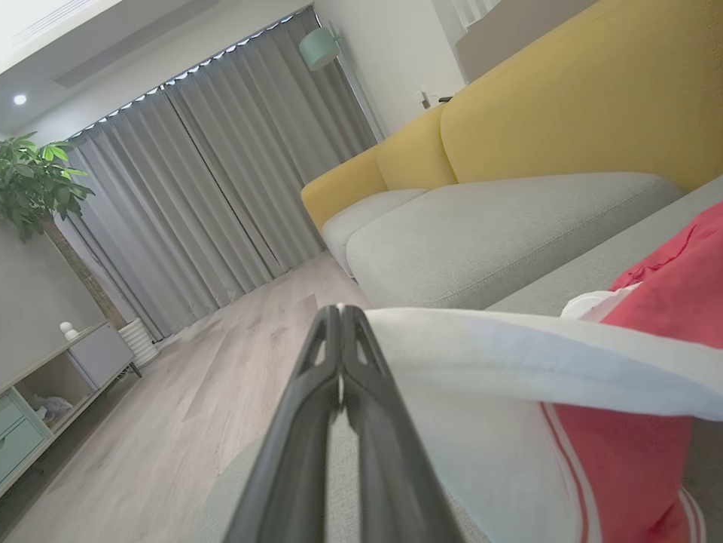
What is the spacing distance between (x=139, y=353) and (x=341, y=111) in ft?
9.34

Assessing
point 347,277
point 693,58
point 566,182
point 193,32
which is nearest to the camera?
point 693,58

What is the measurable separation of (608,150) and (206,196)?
3.36 metres

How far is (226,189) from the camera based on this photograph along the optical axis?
3.51m

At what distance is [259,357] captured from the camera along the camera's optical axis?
72.14 inches

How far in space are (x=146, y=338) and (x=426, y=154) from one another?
2.66 meters

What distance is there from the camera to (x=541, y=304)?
16.34 inches

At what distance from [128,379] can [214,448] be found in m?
2.00

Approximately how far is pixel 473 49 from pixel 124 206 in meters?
3.23

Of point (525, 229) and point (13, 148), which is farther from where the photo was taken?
point (13, 148)

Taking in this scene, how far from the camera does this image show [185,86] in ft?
10.78

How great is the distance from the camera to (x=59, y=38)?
8.022 ft

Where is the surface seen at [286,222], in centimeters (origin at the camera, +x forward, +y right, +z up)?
(367.9, -75.3, 49.5)

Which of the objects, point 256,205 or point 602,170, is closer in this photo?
point 602,170

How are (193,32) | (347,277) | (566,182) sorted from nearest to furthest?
(566,182) < (347,277) < (193,32)

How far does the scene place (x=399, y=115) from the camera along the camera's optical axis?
112.70 inches

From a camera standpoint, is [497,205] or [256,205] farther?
[256,205]

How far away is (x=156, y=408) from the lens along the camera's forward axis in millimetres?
1878

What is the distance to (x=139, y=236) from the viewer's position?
3425 millimetres

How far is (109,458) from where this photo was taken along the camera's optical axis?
5.096 feet

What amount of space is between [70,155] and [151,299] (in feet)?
4.94

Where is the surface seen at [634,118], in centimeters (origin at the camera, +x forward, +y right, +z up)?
(77.8, 55.9, 31.4)

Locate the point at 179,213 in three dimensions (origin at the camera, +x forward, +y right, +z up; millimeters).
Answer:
(3466, -1758, 559)
